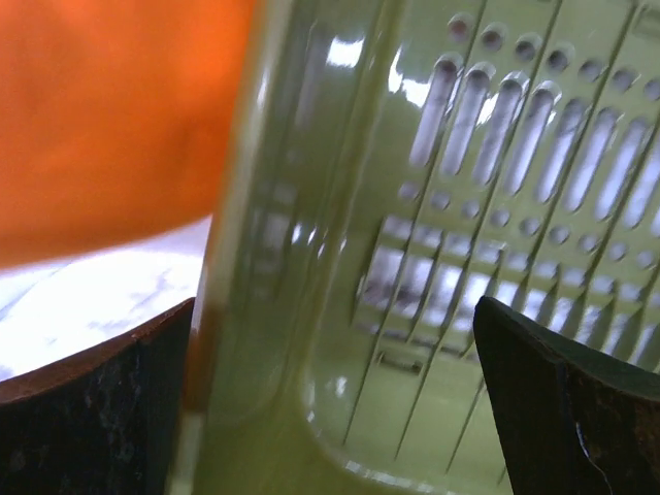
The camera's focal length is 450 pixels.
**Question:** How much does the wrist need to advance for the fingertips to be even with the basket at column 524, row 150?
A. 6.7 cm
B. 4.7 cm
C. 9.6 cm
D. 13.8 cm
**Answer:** C. 9.6 cm

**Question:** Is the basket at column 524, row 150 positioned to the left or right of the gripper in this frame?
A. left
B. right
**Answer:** B. right

